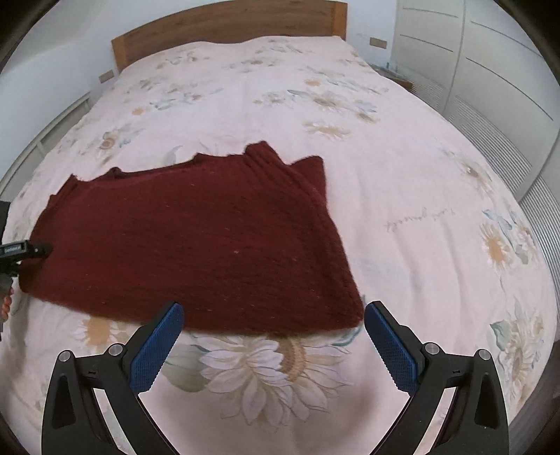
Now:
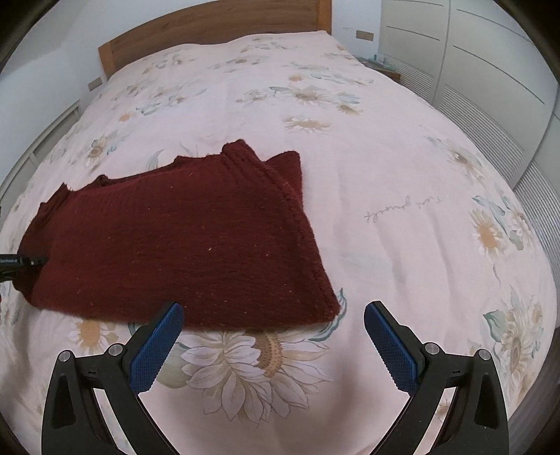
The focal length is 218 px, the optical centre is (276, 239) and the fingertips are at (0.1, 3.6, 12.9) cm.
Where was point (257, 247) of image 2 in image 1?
[283, 251]
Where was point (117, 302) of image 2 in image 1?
[130, 301]
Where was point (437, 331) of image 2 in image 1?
[448, 337]
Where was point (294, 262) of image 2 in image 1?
[321, 268]
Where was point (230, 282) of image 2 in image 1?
[254, 286]
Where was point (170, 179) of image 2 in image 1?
[189, 176]
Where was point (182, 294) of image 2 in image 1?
[203, 296]
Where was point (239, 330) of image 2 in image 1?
[262, 334]
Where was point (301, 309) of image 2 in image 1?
[328, 315]
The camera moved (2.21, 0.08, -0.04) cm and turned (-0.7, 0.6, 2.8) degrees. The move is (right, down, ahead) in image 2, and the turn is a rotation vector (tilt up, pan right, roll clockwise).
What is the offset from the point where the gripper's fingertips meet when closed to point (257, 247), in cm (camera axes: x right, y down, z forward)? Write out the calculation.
Same point in image 1: (283, 251)
Lens distortion: small
Without the rotation = (283, 251) rotated by (0.7, -0.6, -2.8) degrees = (281, 248)
Parallax in x = 281 - 257 = 24 px
Pixels from centre = 281 - 276 = 5 px
Depth = (focal length * move right - pixels from centre * move ahead) / parallax = (218 * 2.21 - 5 * (-0.04)) / 24 = (481.78 - (-0.2)) / 24 = 481.98 / 24 = 20.1 cm
Right of the camera = (x - centre x) * depth / focal length = (257 - 276) * 20.1 / 218 = -1.8 cm
Down from the camera = (y - centre y) * depth / focal length = (247 - 239) * 20.1 / 218 = 0.7 cm
From the fingertips = (right, down, depth) - fingertips = (-1.8, 0.7, 20.1) - (0.1, 3.6, 12.9) = (-1.9, -2.9, 7.2) cm
Between the fingers? no
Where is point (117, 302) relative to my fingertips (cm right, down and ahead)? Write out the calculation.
Same point in image 1: (130, 301)
Lens distortion: too large to triangulate
Estimated depth: about 17.4 cm
Right of the camera: about -16.5 cm
Down from the camera: about 6.5 cm
From the fingertips = (right, down, depth) - fingertips = (-16.5, 6.5, 17.4) - (0.1, 3.6, 12.9) = (-16.6, 2.9, 4.5) cm
Between the fingers? no
